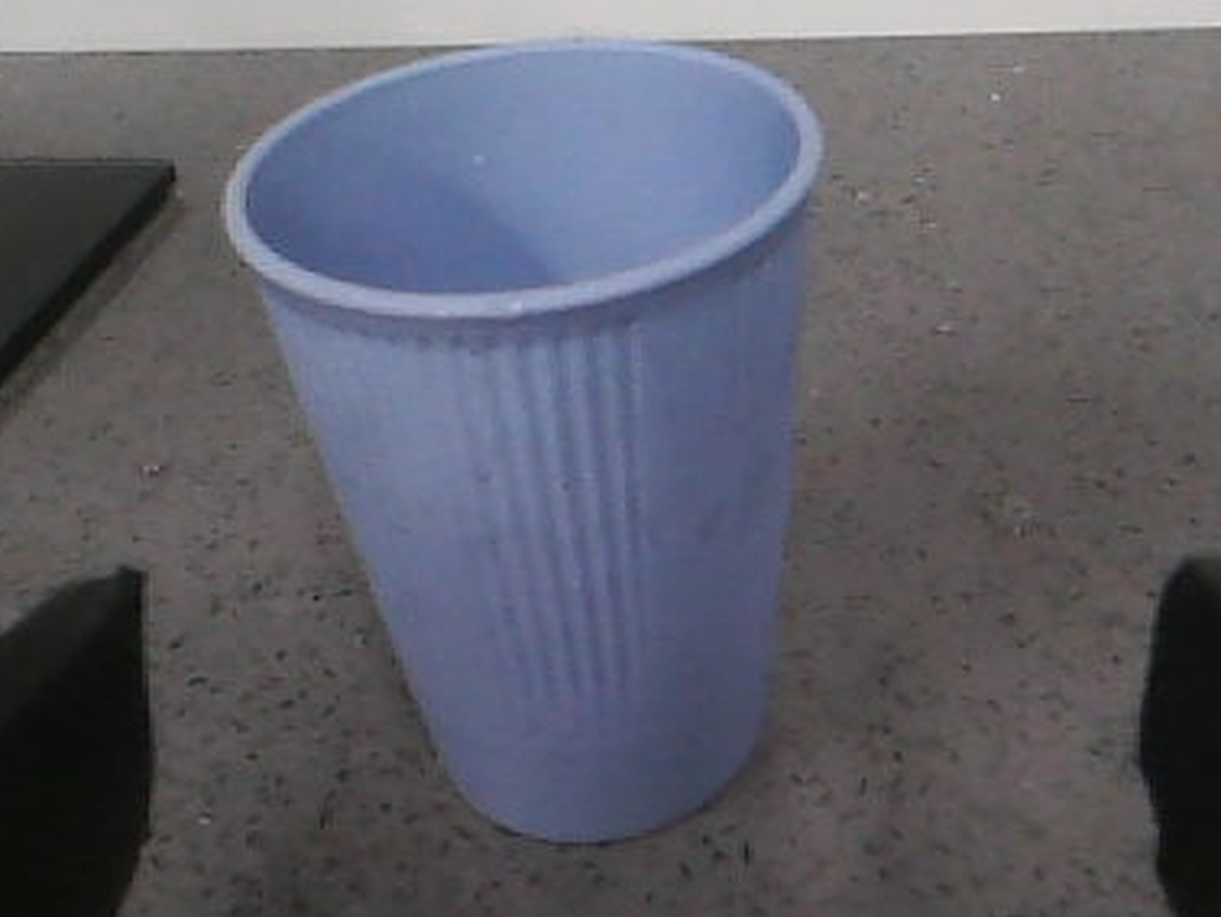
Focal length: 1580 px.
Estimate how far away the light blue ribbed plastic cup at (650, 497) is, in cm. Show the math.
Real size ≈ 12.0 cm
Opposite edges: (473, 51), (751, 750)
Size in the image = √((751 - 473)² + (750 - 51)²) = 752 px
Distance = focal length × real size / size in the image = 1580 × 12.0 / 752 = 25.2 cm
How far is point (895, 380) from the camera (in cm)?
35.3
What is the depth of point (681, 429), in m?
0.203
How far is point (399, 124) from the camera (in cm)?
25.0
